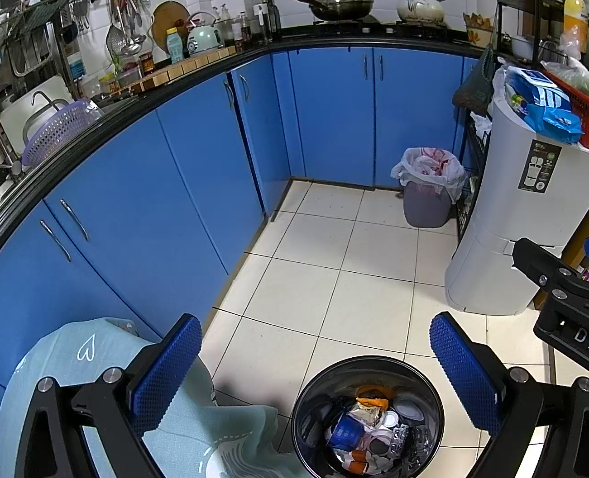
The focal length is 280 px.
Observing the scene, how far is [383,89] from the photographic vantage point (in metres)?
1.003

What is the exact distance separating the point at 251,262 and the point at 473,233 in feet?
2.822

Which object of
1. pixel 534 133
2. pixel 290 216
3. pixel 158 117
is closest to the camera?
pixel 534 133

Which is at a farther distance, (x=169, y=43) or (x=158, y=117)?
(x=169, y=43)

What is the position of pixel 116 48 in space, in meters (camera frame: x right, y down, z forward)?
(-0.755, -0.783, 0.773)

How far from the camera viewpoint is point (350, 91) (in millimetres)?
1066

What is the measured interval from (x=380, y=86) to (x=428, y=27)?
44.1cm

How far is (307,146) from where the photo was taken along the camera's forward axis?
1356mm

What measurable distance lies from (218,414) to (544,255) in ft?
1.100

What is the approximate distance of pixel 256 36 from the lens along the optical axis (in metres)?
1.235

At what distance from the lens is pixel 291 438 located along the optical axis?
0.663 m

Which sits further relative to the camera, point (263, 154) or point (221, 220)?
point (263, 154)

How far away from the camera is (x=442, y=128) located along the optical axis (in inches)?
40.46

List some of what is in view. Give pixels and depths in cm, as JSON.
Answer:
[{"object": "small dark bin", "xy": [367, 421], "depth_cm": 46.9}, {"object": "pale teal cloth", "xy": [171, 425], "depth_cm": 22.6}]

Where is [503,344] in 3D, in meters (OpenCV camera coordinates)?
(0.718, 0.369, 0.719)

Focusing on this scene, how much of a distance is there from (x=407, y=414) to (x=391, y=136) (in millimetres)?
1100

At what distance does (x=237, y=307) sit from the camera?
102.5cm

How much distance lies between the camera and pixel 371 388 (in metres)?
0.502
